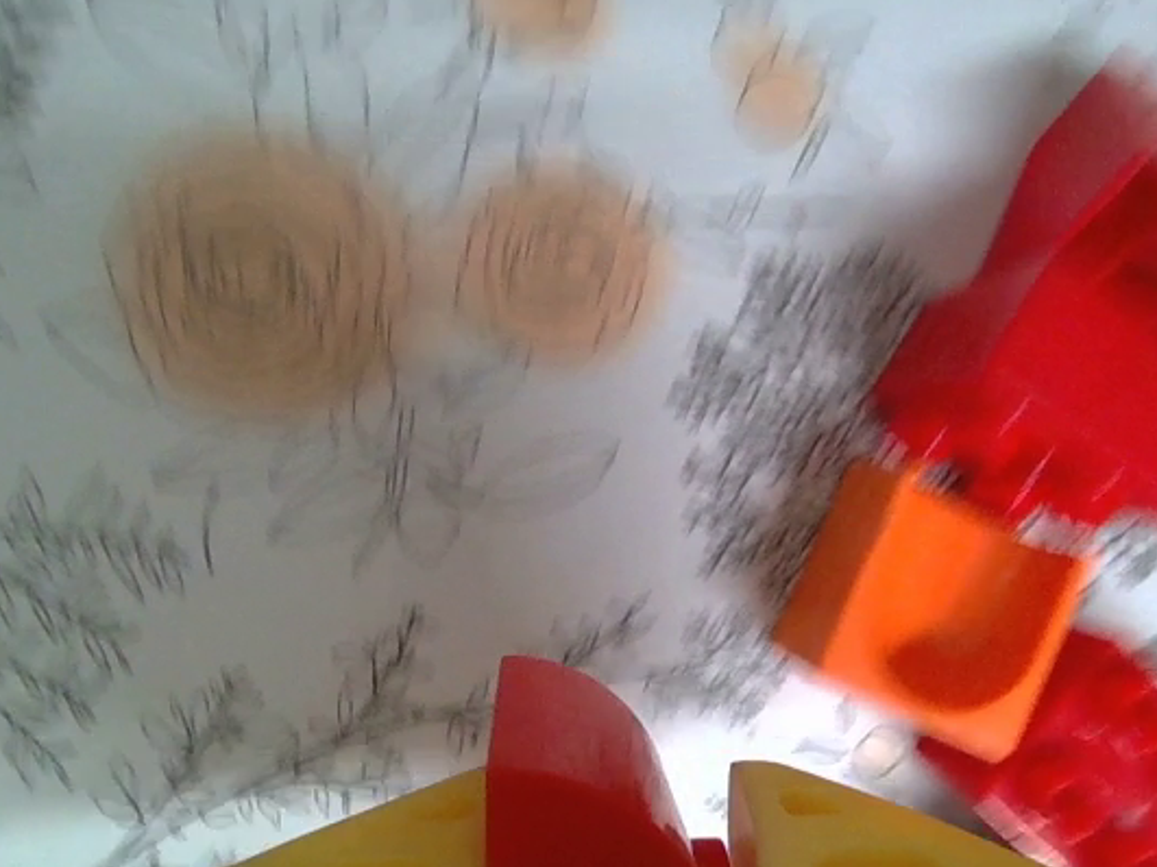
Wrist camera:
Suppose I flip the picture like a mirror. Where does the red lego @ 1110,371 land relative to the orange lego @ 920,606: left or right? left
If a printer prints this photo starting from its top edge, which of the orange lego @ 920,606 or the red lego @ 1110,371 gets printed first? the red lego
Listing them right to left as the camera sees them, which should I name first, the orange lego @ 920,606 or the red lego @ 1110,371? the red lego
